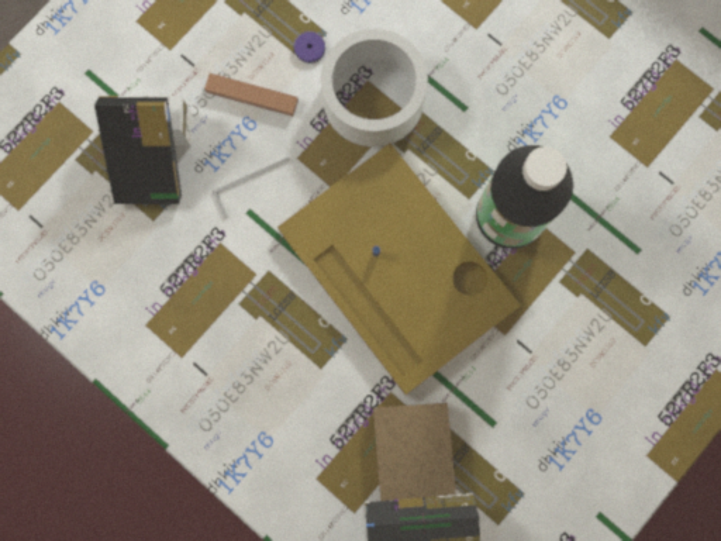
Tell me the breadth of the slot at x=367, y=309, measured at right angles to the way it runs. about 2.2 centimetres
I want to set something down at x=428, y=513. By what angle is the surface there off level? about 65°
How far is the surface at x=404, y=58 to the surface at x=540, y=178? about 22.1 centimetres
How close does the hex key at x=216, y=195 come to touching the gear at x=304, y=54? about 9.4 centimetres
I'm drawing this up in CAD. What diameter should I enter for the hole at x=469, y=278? about 3.1 centimetres
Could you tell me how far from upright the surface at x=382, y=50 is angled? about 0°
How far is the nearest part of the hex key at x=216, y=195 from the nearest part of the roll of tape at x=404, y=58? about 5.1 centimetres
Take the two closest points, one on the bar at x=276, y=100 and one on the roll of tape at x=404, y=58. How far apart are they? about 2.4 centimetres
